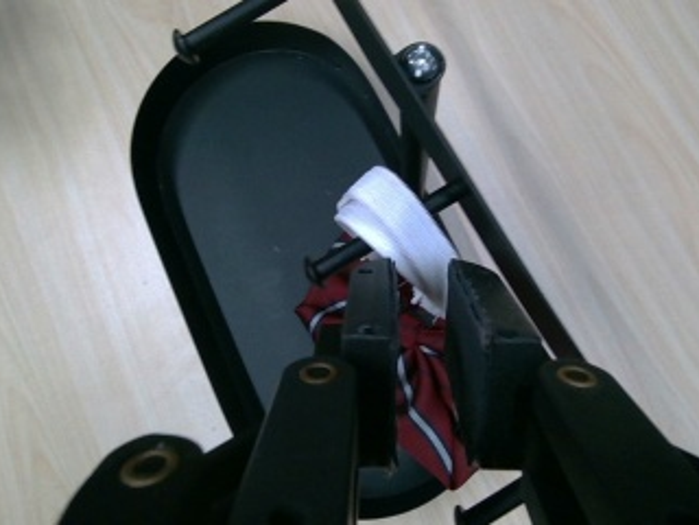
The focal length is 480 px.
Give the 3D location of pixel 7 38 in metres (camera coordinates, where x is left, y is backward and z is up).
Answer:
(0.239, -0.343, 0.157)

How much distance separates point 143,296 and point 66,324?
5.3cm

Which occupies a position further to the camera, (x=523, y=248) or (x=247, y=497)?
(x=523, y=248)

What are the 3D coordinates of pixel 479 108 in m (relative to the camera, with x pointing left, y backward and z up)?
(-0.084, -0.301, 0.099)

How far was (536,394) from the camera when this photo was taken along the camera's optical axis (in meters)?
0.067

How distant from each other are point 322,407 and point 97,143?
325mm

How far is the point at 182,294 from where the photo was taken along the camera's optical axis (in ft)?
0.993

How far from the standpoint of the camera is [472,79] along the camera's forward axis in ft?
0.997

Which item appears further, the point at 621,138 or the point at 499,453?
the point at 621,138

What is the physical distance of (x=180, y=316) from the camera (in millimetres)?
303

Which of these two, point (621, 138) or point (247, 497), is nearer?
point (247, 497)

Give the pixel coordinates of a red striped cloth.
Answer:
(418, 399)

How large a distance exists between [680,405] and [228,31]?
0.986 feet

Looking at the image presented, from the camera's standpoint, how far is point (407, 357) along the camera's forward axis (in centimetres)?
25.1

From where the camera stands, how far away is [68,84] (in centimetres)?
33.3

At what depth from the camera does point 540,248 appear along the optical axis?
28.5cm

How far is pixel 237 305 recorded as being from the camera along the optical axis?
298mm

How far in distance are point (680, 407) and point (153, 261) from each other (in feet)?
1.086
